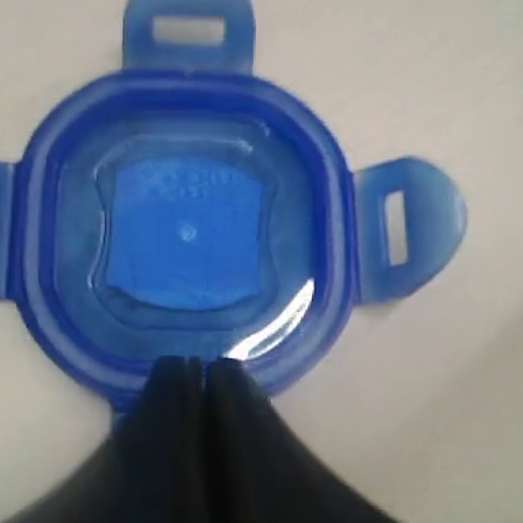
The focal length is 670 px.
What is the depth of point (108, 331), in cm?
15.5
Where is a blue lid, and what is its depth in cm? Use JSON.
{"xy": [180, 214], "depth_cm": 16.2}
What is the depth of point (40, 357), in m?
0.156
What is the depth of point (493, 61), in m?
0.183
